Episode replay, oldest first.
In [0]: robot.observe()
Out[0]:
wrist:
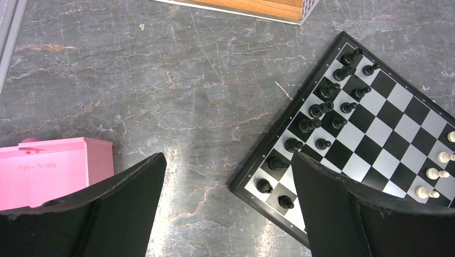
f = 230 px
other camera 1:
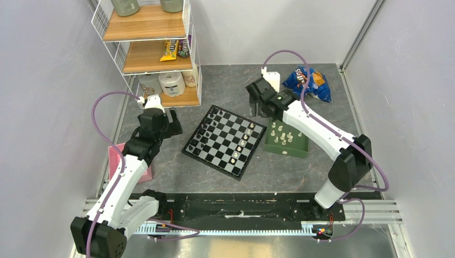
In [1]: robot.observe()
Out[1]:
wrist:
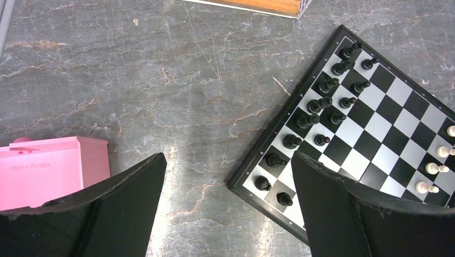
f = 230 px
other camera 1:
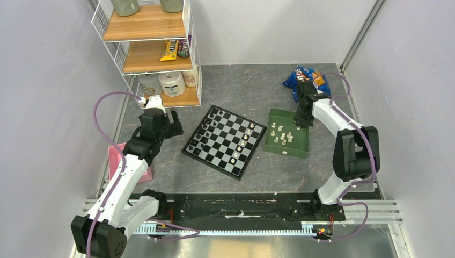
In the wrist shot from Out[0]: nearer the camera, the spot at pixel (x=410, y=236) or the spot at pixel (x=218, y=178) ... The spot at pixel (x=410, y=236)
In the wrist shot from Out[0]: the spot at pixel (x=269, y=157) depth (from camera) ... 30.3 cm
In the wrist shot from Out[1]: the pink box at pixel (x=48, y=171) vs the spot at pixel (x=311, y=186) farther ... The pink box at pixel (x=48, y=171)
